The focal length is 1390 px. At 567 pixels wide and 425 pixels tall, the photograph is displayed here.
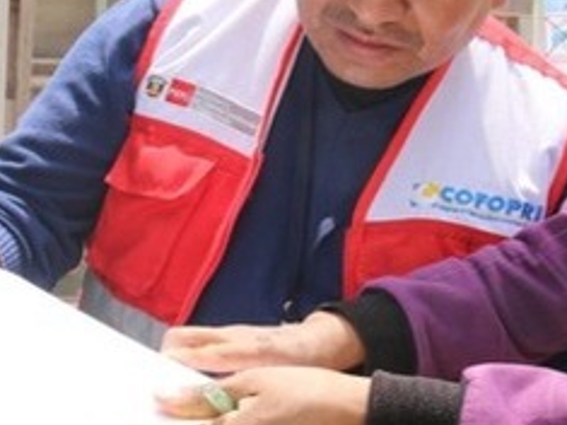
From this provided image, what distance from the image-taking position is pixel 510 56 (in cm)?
192

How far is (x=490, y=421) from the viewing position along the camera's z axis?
1259 mm

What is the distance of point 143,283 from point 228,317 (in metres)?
0.12

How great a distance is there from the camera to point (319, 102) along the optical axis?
184 cm

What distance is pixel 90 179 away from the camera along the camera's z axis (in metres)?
1.81

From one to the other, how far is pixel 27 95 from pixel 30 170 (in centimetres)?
474

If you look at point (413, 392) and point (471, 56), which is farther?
point (471, 56)

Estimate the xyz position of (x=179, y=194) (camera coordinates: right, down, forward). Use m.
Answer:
(-0.13, -0.02, 1.75)

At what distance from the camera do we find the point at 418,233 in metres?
1.77

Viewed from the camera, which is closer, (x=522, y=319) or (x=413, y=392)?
(x=413, y=392)

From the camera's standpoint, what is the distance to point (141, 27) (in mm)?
1847

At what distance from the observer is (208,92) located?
5.85 feet

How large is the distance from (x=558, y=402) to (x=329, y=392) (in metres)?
0.22

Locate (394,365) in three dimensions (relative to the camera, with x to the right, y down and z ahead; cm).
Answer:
(13, 18, 162)

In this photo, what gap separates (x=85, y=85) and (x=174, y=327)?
0.33 meters

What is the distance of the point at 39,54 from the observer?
318 inches

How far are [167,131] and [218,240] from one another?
0.16 m

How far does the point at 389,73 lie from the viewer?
5.85 ft

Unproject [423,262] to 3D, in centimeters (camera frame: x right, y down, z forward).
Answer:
(18, 6, 178)

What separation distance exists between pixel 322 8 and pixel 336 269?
1.09ft
